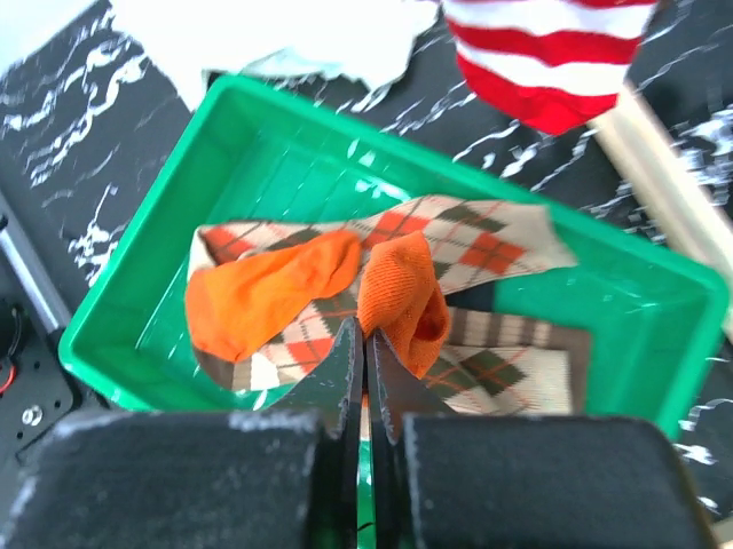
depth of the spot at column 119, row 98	42 centimeters
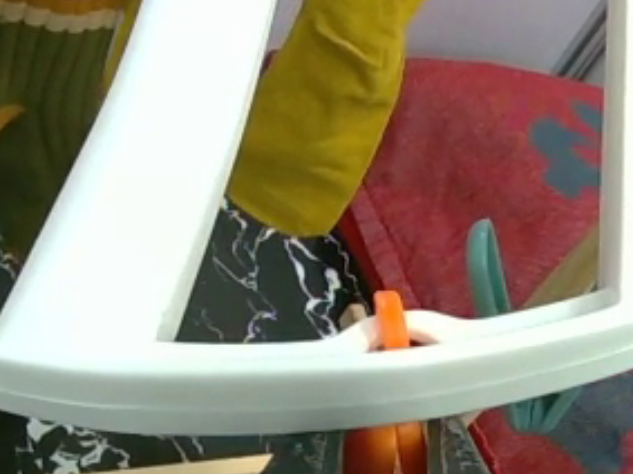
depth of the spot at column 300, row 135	39 centimeters
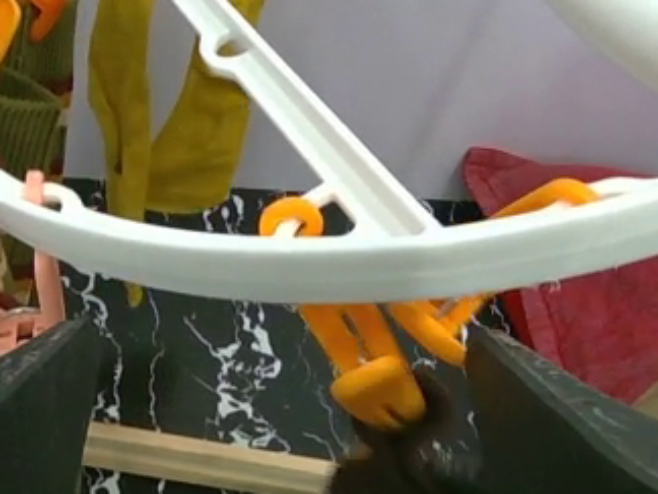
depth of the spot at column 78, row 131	69 centimeters
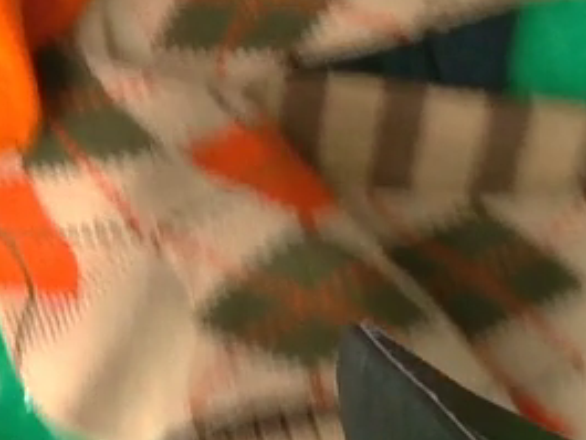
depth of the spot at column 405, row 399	11 centimeters
